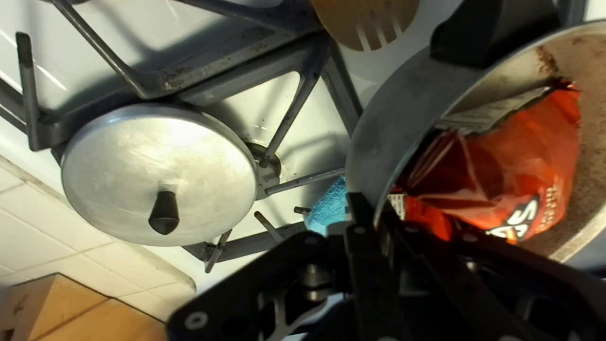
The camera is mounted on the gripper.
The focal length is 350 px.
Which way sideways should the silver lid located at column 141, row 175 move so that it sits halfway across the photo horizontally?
Right

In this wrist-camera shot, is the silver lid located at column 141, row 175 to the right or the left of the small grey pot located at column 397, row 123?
Left

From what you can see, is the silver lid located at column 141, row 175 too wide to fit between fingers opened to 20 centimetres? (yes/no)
No

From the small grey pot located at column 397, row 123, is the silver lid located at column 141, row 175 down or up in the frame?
Down

